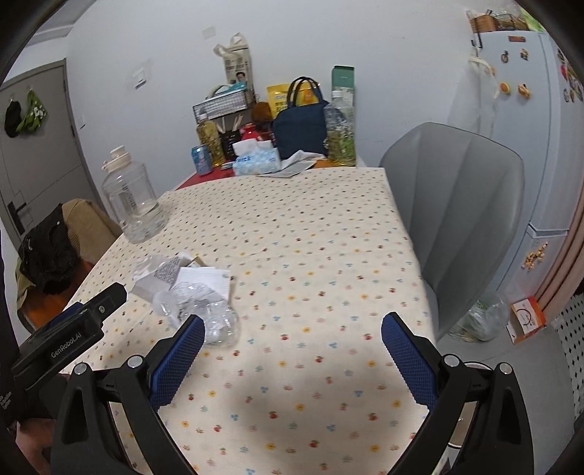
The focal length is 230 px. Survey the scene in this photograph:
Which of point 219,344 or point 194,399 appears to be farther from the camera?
point 219,344

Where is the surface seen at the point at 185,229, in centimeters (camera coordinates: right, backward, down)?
(-23.5, -45.5, -4.7)

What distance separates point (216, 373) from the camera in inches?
8.00

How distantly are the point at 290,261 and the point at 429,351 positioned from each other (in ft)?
0.874

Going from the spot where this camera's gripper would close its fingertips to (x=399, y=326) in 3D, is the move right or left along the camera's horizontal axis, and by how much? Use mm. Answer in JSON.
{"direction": "right", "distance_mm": 48}

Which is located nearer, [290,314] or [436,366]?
[436,366]

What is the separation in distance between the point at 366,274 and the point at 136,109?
145.9 centimetres

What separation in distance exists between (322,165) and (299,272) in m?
0.469

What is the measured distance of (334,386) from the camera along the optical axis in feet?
0.596

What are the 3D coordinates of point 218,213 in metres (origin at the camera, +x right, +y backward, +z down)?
(-0.163, -0.479, -0.084)

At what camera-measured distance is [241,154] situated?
0.627 meters

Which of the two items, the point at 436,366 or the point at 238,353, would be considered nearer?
the point at 436,366

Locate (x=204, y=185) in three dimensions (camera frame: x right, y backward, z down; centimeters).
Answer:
(-27.3, -64.7, -20.4)

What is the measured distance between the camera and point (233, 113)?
31.74 inches

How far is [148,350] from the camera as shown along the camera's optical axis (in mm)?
227

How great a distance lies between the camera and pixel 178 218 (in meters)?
0.506

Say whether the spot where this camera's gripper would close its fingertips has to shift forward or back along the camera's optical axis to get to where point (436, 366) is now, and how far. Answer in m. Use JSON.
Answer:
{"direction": "back", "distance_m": 0.067}

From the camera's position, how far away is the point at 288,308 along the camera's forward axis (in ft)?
0.865

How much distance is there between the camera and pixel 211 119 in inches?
32.21

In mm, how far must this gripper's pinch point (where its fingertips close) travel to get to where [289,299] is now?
147

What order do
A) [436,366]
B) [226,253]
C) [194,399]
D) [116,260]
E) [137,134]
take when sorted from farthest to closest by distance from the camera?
[137,134] > [116,260] > [226,253] > [194,399] > [436,366]

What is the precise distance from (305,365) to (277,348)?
0.123ft

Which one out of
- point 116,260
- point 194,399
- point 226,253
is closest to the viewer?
point 194,399

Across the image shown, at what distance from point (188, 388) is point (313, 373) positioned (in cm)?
13.4

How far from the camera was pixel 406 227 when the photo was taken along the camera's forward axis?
0.654 metres

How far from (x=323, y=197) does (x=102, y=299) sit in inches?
17.24

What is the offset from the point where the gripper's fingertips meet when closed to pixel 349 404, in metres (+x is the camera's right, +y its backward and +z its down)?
(0.051, -0.035, 0.103)
